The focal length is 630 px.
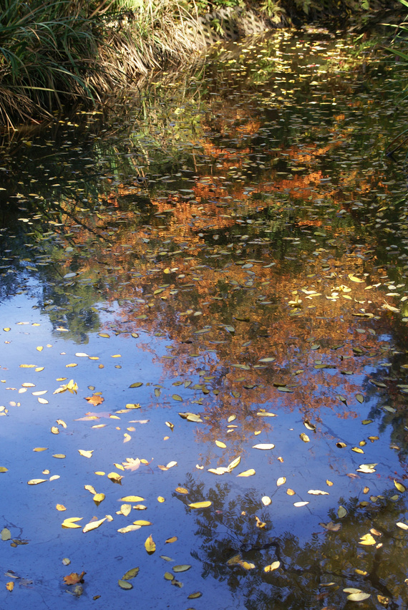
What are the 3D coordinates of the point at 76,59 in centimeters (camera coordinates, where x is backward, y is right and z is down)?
(-859, -176, -339)

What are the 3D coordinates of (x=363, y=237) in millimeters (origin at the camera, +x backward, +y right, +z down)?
(-5258, 1323, -563)

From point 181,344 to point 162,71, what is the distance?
7.85m

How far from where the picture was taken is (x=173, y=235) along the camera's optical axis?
213 inches

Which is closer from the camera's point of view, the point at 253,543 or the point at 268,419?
the point at 253,543

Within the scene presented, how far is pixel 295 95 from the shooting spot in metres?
9.12

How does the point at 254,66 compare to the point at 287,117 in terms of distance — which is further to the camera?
the point at 254,66

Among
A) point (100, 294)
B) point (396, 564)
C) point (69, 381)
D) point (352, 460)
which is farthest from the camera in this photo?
point (100, 294)

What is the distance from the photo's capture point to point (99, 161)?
277 inches

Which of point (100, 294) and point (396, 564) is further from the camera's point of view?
point (100, 294)

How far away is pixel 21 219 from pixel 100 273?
4.60ft

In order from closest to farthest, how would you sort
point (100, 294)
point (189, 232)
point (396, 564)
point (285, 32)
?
point (396, 564) < point (100, 294) < point (189, 232) < point (285, 32)

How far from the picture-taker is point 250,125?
26.2 feet

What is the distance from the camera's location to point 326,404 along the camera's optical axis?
3476 mm

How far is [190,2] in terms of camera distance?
39.4ft

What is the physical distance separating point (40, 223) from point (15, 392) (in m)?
2.45

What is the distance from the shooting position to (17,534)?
273 centimetres

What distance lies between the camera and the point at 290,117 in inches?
324

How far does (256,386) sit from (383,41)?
1077 centimetres

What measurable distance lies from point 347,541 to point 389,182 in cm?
434

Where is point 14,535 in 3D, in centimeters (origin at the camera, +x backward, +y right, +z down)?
(-272, -82, 99)

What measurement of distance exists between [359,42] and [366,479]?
11400mm

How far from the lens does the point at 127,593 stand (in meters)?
2.48
